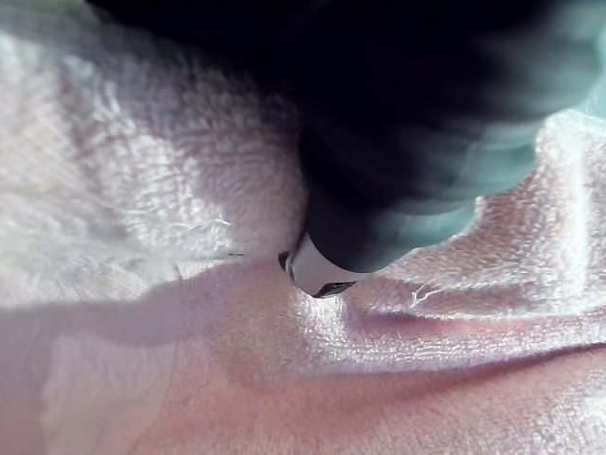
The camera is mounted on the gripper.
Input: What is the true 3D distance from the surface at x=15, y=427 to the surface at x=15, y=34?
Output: It comes to 0.159 m.
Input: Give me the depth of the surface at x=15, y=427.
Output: About 0.128 m from the camera.
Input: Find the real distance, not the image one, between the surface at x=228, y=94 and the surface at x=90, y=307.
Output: Best guess: 0.122 m.
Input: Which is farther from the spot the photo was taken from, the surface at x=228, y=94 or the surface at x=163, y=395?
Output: I'd go with the surface at x=163, y=395.
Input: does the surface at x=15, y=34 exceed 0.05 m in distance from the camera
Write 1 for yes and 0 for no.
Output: 1
